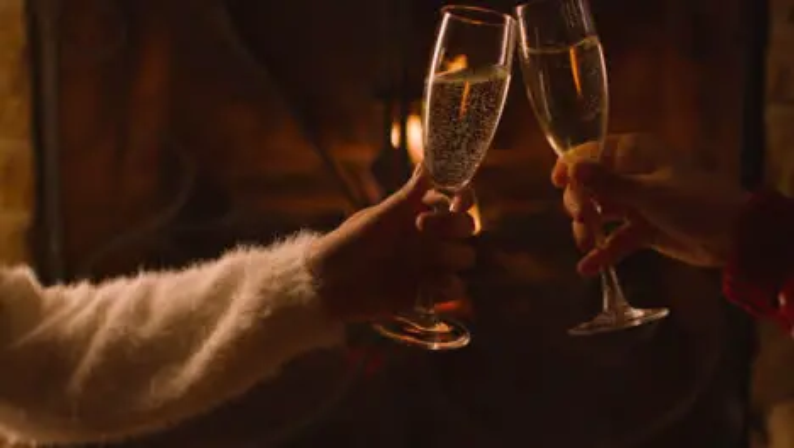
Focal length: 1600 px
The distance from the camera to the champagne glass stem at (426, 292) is 1.037 metres.
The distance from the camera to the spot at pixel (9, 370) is 1.055 metres.
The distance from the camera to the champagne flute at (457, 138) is 0.956 metres.
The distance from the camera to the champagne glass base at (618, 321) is 1.013 metres.
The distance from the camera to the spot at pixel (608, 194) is 1.022 metres.
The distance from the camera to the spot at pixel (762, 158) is 1.505 metres.
